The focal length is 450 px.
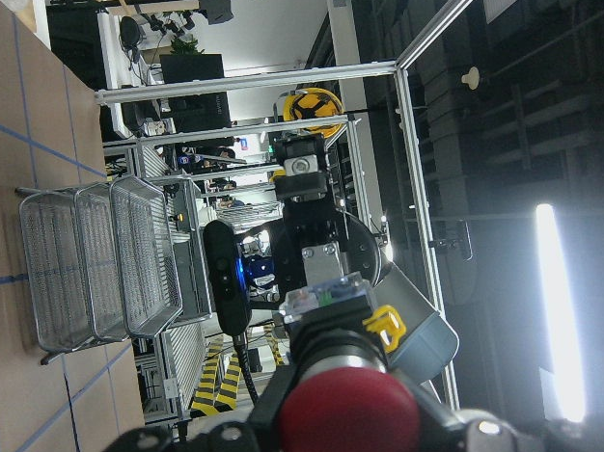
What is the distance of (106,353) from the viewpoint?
1.055m

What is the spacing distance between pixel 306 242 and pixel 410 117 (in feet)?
3.917

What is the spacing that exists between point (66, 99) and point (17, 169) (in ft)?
1.159

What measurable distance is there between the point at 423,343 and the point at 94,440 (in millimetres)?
783

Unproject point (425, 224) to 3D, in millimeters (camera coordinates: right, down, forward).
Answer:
(394, -6, 1420)

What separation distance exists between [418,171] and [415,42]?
1.213 feet

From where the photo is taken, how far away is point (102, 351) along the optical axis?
1.027m

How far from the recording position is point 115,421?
3.390 ft

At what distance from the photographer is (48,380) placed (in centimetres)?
73.9

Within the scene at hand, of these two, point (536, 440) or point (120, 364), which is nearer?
point (536, 440)

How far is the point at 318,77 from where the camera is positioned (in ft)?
4.235

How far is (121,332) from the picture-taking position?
0.752 meters

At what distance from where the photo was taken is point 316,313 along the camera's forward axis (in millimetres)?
167

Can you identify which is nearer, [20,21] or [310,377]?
[310,377]

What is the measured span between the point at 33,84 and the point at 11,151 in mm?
200

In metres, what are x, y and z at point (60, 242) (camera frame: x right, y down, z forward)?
(-0.442, 0.030, 0.820)

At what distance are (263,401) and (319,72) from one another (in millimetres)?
1261

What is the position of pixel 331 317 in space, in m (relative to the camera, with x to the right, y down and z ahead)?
(0.011, 0.034, 0.165)

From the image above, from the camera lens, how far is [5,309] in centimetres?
63.9

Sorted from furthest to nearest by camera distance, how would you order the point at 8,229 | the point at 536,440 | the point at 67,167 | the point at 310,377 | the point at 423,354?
the point at 67,167 → the point at 8,229 → the point at 423,354 → the point at 310,377 → the point at 536,440

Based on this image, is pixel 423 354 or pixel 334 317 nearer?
pixel 334 317

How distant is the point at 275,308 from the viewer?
13.09 inches

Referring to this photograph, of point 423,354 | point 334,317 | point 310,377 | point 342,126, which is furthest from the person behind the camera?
point 342,126
